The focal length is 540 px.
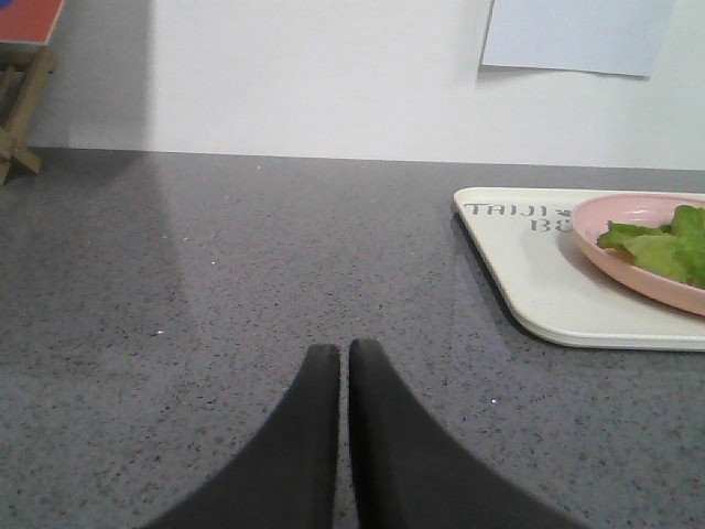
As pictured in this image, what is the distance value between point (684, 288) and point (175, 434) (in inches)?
12.25

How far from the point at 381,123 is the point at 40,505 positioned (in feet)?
1.868

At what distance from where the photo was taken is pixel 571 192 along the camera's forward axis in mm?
566

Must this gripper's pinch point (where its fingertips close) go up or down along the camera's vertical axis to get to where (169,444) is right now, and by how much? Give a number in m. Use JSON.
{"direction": "down", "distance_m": 0.064}

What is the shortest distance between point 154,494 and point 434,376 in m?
0.152

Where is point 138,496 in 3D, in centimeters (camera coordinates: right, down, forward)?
(-8.3, 10.6, 22.4)

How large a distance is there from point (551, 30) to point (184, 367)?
57.0 cm

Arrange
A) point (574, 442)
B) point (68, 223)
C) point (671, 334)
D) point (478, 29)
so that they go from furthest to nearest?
point (478, 29), point (68, 223), point (671, 334), point (574, 442)

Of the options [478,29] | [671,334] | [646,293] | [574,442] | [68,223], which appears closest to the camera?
[574,442]

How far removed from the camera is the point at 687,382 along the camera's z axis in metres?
0.302

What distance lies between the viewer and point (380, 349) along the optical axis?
10.9 cm

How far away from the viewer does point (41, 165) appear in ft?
2.058

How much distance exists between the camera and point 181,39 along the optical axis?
659 millimetres

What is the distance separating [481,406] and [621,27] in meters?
0.553

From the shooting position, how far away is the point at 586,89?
0.675 meters

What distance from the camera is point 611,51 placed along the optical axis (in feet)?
2.137

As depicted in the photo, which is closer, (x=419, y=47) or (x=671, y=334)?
(x=671, y=334)

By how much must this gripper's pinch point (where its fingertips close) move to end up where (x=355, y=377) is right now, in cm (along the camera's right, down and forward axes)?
(0.2, -0.5, -2.2)

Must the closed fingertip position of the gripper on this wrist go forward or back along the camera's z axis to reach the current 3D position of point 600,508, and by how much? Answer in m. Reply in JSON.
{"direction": "forward", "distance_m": 0.100}

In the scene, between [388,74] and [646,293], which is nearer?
[646,293]

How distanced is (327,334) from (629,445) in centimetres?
16.7

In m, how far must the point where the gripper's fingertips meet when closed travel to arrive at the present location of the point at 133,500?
0.152

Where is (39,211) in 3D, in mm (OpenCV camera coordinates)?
(-277, -25, 503)

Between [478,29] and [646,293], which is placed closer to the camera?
[646,293]

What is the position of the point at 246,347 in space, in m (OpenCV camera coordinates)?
(-0.055, 0.064, 0.319)

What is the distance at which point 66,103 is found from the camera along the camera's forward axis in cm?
69.1

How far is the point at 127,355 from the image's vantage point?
30.9 cm
